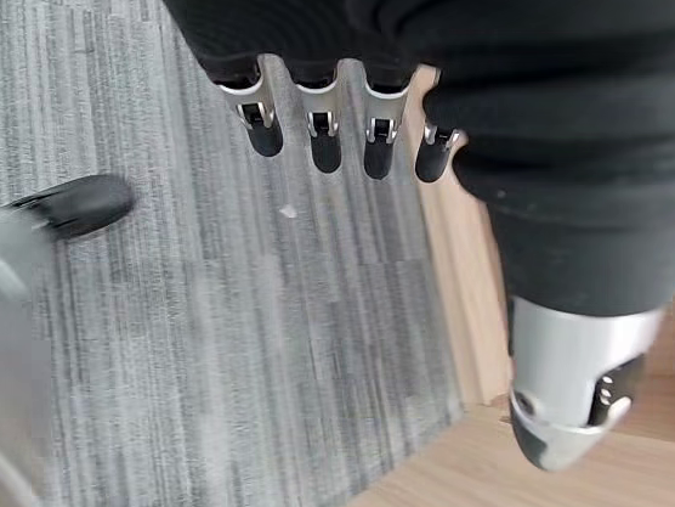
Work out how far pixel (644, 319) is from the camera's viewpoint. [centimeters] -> 6.0
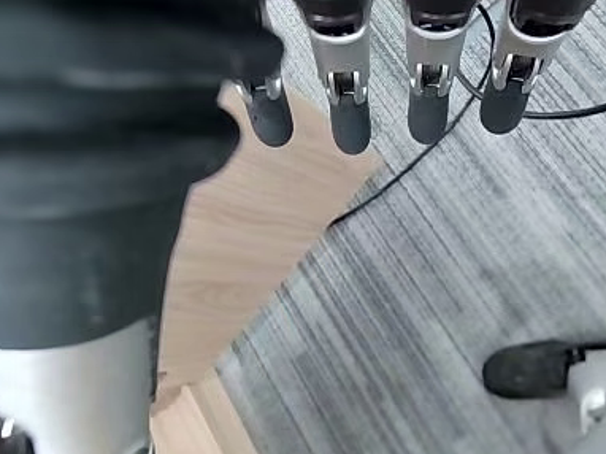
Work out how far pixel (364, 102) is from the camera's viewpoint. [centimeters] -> 15.9
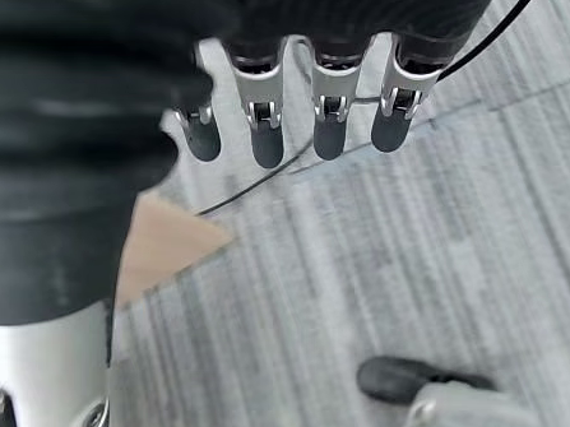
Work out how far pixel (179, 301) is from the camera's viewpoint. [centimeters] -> 62.2
